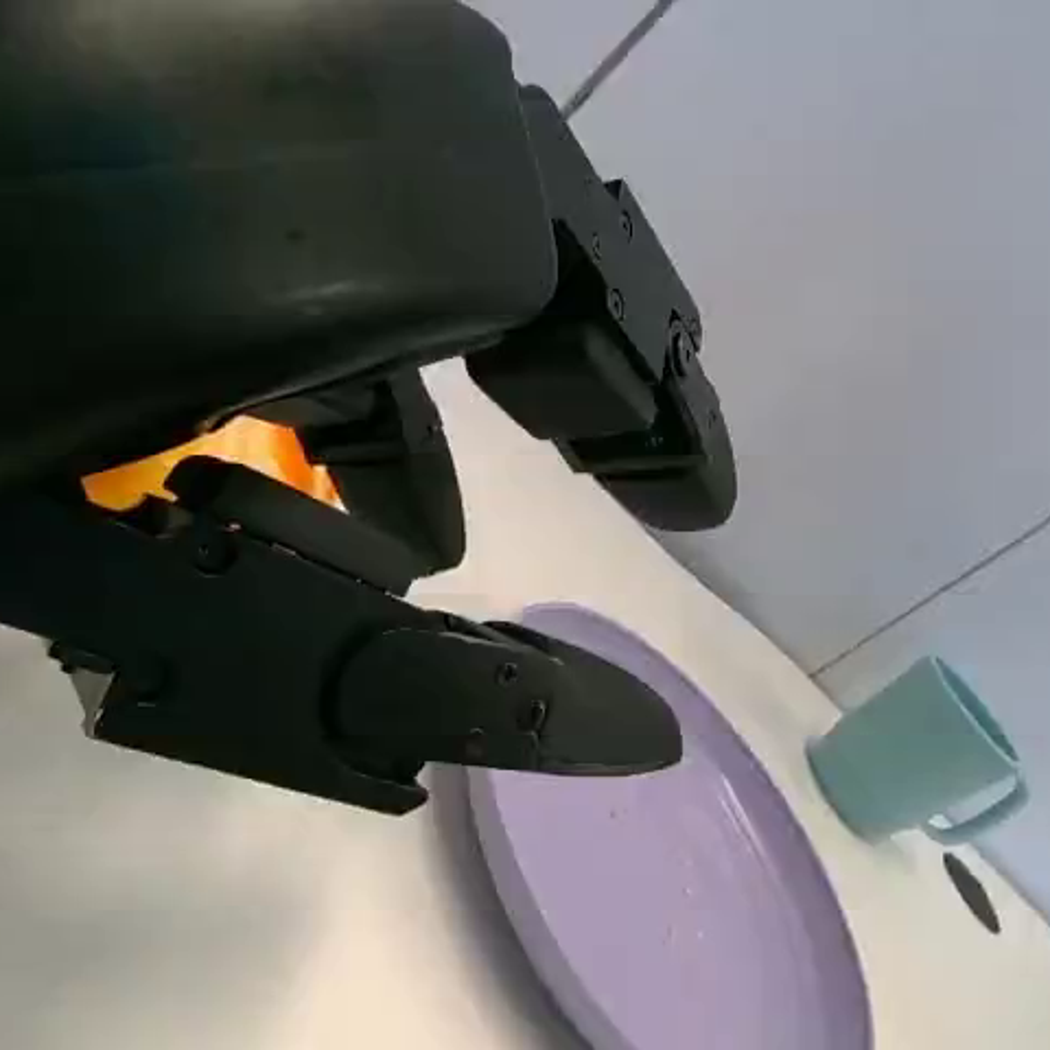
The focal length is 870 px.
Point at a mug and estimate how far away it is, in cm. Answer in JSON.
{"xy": [915, 753], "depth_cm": 46.7}
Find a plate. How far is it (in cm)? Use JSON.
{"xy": [672, 906], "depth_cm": 31.1}
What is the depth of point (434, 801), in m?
0.269
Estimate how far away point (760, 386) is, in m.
0.541
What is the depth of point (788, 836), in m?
0.367
